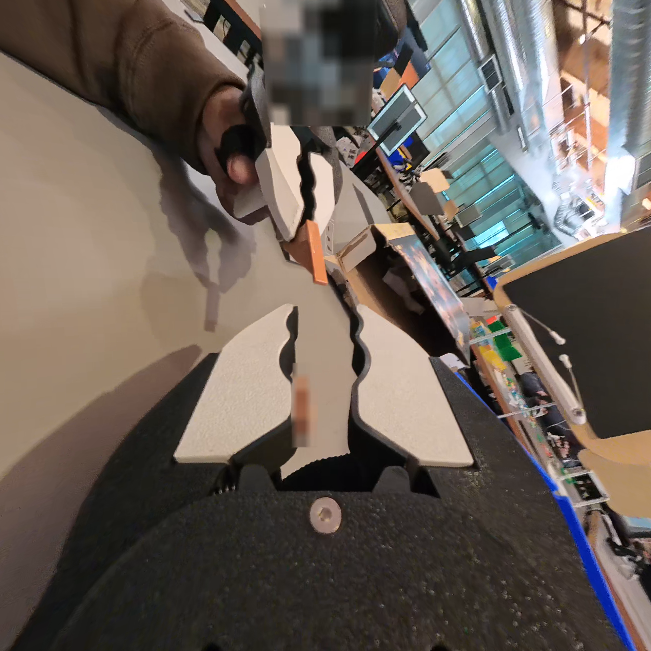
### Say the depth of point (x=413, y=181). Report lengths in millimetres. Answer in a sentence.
Measured from the camera, point (x=413, y=181) is 2630 millimetres away.

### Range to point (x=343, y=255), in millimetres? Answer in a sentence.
Point (x=343, y=255) lies at roughly 434 millimetres from the camera.

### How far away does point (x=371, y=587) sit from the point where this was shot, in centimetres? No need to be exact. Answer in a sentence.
The estimated depth of point (x=371, y=587) from the camera is 4 centimetres.

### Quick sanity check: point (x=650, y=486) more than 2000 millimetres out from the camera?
no

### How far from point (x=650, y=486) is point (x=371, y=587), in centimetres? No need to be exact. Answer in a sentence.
Going straight from point (x=371, y=587) to point (x=650, y=486) covers 193 centimetres.

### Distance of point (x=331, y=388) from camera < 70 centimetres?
yes

